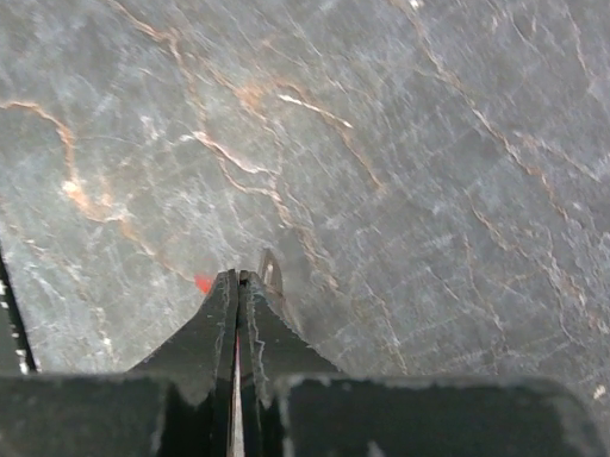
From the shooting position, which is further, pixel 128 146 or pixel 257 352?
pixel 128 146

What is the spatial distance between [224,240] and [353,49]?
9.7 cm

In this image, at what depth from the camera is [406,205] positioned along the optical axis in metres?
0.216

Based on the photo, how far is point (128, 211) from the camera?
22.3 centimetres

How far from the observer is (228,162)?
22.1 centimetres

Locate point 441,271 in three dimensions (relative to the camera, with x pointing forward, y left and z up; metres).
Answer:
(0.214, -0.054, -0.017)

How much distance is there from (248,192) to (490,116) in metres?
0.102

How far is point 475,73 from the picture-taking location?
0.214m

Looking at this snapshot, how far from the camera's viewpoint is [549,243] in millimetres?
212

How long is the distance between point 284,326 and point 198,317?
0.063 ft

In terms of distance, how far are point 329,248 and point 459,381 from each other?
0.182 m

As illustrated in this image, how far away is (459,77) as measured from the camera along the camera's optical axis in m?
0.215

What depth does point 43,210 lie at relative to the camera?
0.226m

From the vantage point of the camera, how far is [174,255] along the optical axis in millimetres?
222

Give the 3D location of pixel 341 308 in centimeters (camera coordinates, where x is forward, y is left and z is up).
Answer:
(21.7, -1.4, -3.3)

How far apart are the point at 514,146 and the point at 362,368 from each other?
0.351 ft

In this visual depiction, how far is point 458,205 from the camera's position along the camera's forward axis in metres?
0.214

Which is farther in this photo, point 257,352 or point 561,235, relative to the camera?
point 561,235

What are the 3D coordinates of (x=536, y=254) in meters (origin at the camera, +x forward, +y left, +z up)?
(0.212, -0.089, -0.010)

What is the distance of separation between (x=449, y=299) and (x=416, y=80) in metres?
0.090

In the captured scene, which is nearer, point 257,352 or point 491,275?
point 257,352
